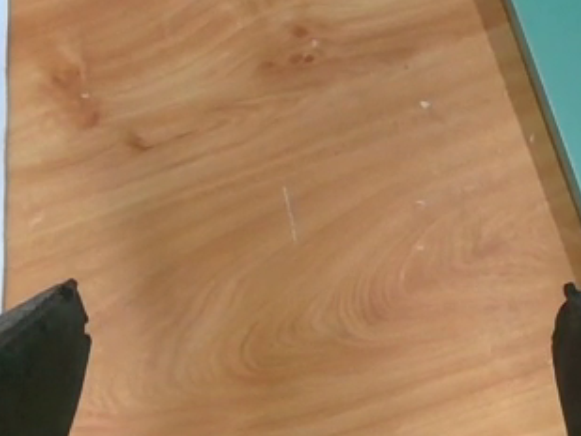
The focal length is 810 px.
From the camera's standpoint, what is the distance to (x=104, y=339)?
319 millimetres

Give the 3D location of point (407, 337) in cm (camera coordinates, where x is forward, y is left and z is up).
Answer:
(33.1, -4.8, -4.9)

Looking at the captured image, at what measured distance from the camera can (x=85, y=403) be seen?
0.319 metres

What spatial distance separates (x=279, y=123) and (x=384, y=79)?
4.7 centimetres

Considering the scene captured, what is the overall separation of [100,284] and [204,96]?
8.4 centimetres

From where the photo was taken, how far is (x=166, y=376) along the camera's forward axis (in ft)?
1.056

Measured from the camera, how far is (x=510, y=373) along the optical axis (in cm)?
33.5

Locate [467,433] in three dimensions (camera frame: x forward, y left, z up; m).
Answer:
(0.333, -0.073, -0.089)

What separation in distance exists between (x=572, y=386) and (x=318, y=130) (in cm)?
20.4

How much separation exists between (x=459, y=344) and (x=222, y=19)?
0.534 feet

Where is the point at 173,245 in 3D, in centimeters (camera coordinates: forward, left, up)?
(32.2, 4.5, -1.1)

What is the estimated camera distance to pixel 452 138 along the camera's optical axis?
1.088 ft

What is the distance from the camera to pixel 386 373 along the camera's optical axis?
12.99 inches

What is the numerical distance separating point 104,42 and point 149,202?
64 mm

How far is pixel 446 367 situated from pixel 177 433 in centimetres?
11.1

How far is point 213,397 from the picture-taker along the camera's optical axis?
0.324 metres

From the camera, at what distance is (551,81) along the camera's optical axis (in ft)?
1.085

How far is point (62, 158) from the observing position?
0.317m
